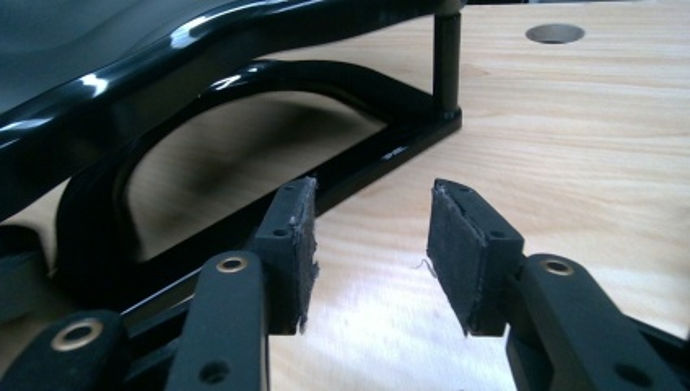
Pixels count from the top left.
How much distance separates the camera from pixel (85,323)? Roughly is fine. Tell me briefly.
Around 57 mm.

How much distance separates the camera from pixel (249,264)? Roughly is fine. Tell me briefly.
Around 72 mm.

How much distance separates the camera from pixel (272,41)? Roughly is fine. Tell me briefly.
Around 150 mm.

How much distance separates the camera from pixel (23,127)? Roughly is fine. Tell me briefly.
Around 118 mm.

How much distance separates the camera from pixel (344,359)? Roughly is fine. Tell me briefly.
Around 148 mm.

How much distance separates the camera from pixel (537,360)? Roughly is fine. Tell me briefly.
Around 64 mm.

